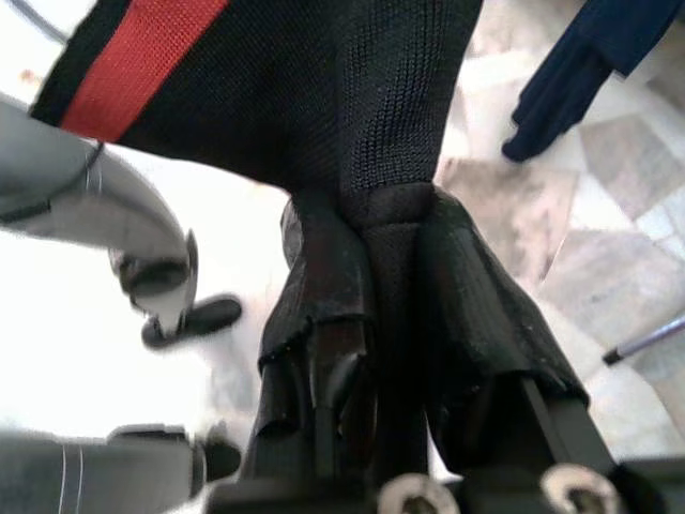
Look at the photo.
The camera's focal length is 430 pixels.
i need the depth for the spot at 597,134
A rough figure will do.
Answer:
about 1106mm
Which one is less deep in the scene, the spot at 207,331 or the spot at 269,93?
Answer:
the spot at 269,93
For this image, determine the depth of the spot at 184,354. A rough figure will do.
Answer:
about 818mm
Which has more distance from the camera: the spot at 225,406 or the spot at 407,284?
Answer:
the spot at 225,406
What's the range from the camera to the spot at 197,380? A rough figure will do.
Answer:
about 798mm
